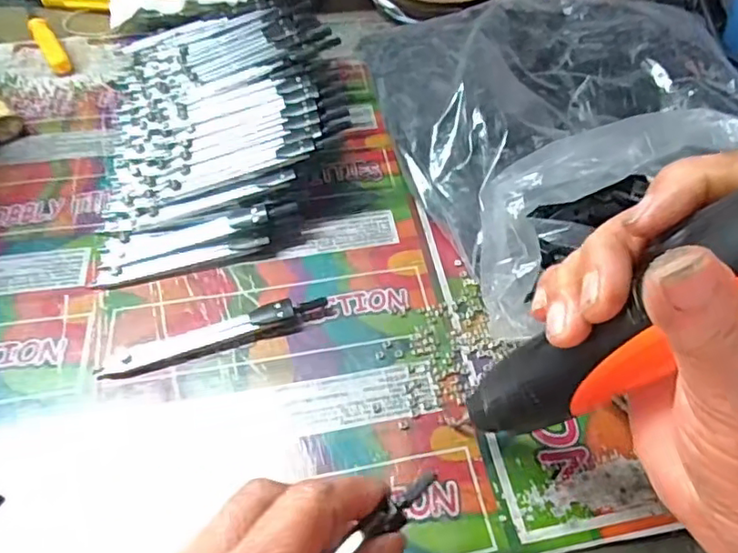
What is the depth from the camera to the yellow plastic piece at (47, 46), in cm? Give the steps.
Opposite edges: (32, 16), (67, 75)
Actual size across the view ≈ 5.5 cm
Size in the image = √((67 - 32)² + (75 - 16)²) = 69 px
Focal length ≈ 610 px
Depth = focal length · actual size / size in the image = 610 · 5.5 / 69 = 48.6 cm
